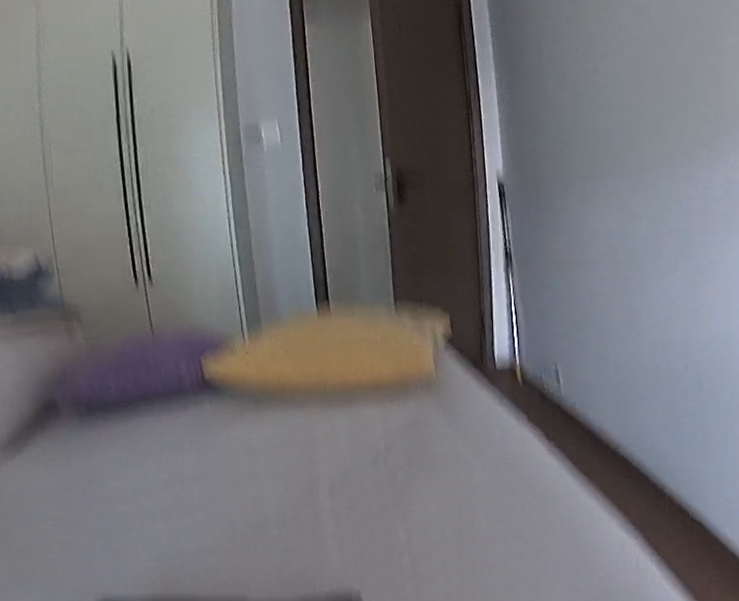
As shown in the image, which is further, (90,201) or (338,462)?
(90,201)

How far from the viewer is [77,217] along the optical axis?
2.334 meters

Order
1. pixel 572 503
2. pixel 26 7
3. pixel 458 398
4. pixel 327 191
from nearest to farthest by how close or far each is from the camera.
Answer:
pixel 572 503 < pixel 458 398 < pixel 26 7 < pixel 327 191

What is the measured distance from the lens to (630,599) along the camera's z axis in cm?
47.8

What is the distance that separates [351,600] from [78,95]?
2.440 m

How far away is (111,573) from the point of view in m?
0.617

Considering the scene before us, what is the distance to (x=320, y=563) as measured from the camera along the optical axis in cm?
61.0

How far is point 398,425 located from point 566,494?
367 mm

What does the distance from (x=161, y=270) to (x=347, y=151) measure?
1270 millimetres

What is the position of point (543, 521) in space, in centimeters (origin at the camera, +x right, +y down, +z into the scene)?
(20.4, 24.8, 64.5)

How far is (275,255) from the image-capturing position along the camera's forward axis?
10.261 feet

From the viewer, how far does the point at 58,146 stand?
7.457ft

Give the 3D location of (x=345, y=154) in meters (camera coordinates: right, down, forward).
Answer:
(-0.126, -0.803, 3.237)

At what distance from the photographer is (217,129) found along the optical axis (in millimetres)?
2465

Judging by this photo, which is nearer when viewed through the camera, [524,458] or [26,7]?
[524,458]

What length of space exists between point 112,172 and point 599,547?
2367 millimetres

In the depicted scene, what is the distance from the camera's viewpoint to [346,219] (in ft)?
10.795

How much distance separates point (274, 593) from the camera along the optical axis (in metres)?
0.560

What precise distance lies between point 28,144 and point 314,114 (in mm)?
1490

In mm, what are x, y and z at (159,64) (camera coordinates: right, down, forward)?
(-873, -1059, 2369)

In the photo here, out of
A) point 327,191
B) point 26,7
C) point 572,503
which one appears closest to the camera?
point 572,503

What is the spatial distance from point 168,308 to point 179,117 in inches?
32.40

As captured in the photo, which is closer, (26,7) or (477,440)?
(477,440)
